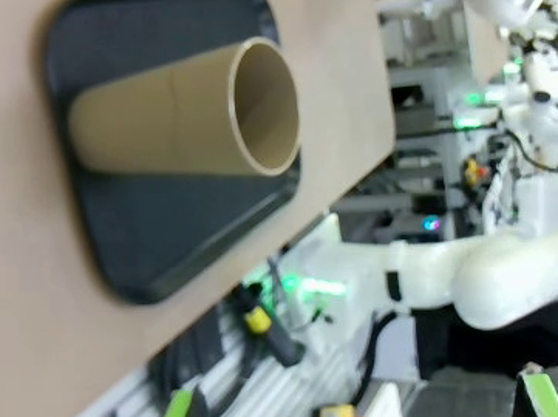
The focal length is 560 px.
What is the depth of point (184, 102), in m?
0.326
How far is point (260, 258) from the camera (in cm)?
62.6
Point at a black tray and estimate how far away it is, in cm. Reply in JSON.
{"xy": [158, 227], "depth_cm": 48.0}
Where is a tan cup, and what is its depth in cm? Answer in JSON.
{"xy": [214, 111], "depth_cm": 31.5}
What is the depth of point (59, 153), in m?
0.386
